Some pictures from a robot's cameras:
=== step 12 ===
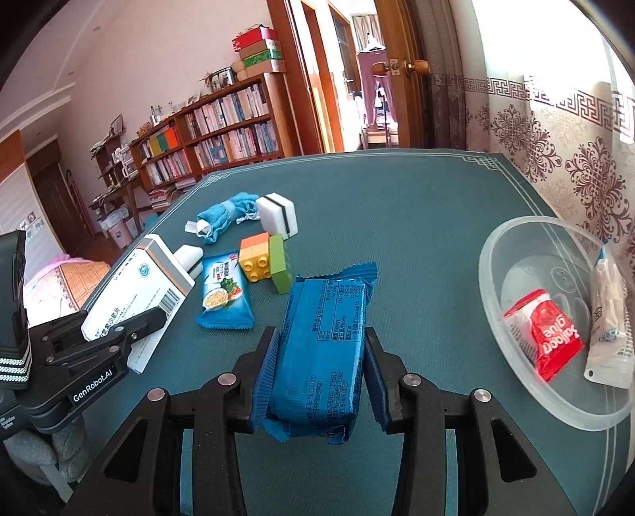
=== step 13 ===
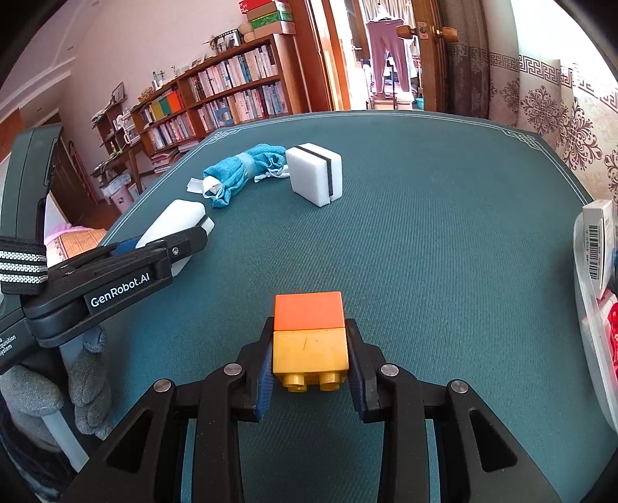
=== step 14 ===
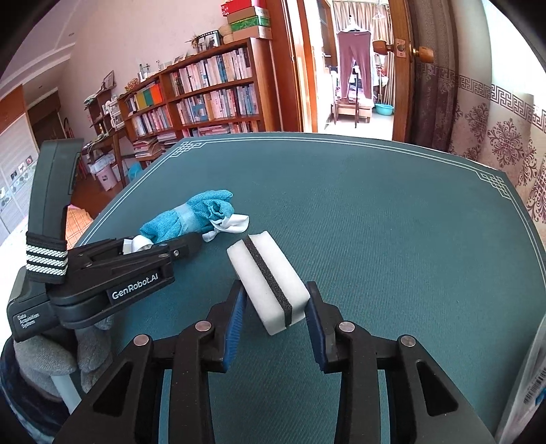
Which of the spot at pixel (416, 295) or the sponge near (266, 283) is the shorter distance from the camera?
The sponge near (266, 283).
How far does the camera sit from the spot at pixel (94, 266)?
9.6 cm.
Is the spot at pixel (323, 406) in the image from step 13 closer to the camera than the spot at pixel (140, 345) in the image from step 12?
Yes.
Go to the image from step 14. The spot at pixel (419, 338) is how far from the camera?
11.4 cm.
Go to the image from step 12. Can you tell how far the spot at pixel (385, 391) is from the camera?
7.3 cm.
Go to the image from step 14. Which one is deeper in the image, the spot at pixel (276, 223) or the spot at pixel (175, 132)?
The spot at pixel (175, 132).
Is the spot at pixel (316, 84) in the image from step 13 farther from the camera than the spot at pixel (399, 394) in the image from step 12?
Yes.
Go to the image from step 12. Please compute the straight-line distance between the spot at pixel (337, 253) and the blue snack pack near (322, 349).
16.5 cm.
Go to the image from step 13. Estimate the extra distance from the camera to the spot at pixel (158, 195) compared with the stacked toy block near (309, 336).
24.6 cm.
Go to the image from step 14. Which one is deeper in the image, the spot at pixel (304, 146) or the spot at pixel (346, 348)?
The spot at pixel (304, 146).
